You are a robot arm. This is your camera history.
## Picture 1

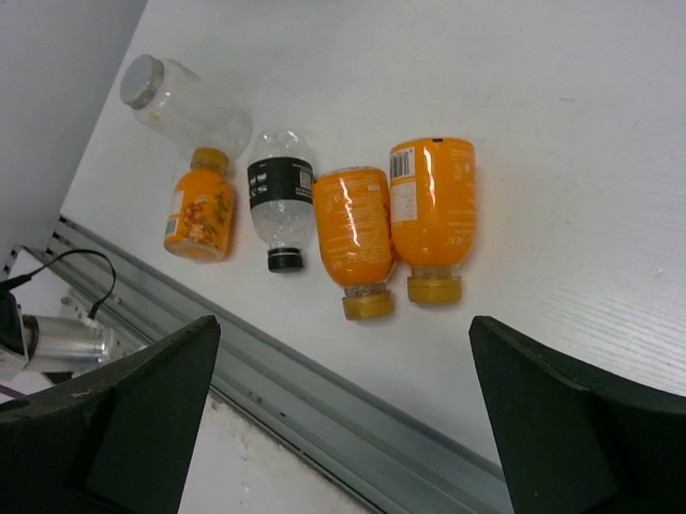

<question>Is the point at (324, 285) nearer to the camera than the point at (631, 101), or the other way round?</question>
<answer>The point at (631, 101)</answer>
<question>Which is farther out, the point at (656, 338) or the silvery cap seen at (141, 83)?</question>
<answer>The silvery cap seen at (141, 83)</answer>
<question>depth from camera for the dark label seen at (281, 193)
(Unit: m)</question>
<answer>About 0.384 m</answer>
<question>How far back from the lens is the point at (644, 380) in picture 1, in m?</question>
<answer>About 0.262 m</answer>
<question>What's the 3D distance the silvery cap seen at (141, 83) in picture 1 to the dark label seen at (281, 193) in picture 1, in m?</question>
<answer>About 0.179 m</answer>
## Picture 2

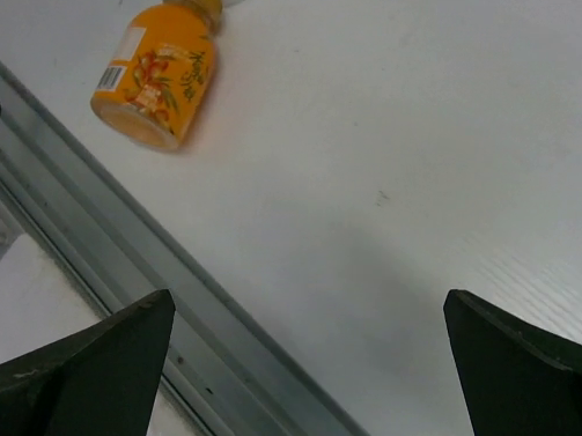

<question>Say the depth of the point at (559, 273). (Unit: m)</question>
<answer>About 0.243 m</answer>
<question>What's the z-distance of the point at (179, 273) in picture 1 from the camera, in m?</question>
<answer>About 0.506 m</answer>
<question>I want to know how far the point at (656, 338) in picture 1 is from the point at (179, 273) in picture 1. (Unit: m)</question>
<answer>About 0.467 m</answer>
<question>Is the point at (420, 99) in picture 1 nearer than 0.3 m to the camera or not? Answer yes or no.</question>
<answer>No</answer>
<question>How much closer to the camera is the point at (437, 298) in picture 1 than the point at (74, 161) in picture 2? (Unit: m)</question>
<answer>0.090 m</answer>
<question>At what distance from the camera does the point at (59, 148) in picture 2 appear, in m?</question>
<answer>About 0.403 m</answer>
